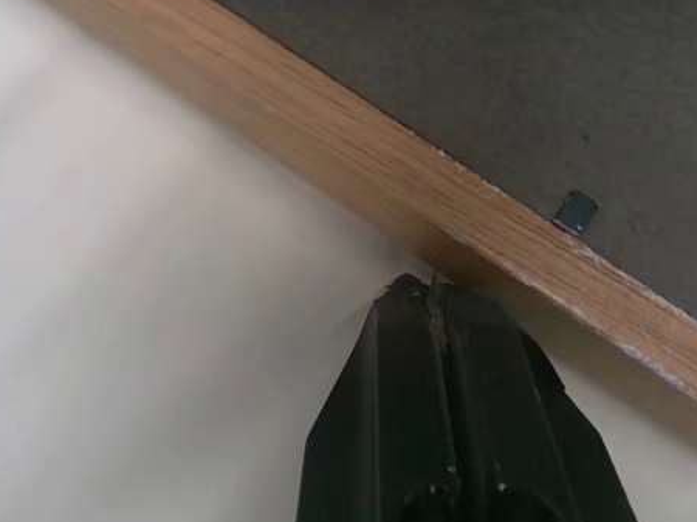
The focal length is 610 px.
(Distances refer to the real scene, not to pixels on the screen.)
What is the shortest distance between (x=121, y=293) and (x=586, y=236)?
0.237ft

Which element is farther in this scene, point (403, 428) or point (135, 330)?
point (135, 330)

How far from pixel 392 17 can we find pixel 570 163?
0.033 meters

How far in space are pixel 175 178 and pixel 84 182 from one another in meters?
0.015

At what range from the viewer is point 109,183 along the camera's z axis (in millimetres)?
105

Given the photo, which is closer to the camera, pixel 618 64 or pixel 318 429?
pixel 318 429

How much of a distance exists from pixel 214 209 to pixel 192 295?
1.5 cm

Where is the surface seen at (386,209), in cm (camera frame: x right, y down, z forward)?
(0.5, -0.7, 8.7)

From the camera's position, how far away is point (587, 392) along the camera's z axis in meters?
0.093

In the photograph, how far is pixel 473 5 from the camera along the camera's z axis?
0.089 m

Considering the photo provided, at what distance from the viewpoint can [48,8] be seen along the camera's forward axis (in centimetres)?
11.1

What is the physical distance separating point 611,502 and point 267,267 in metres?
0.063

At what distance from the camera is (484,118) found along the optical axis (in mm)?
86

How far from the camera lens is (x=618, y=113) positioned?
0.087 meters

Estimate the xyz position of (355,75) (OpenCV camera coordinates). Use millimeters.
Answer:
(1, -26, 85)

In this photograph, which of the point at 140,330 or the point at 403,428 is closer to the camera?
the point at 403,428

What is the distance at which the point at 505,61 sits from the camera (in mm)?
87

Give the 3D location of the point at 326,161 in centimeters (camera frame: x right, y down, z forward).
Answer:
(-0.3, -1.4, 8.5)

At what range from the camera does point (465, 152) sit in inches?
3.33

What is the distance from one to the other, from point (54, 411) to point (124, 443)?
0.012m

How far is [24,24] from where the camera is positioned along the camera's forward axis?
111mm
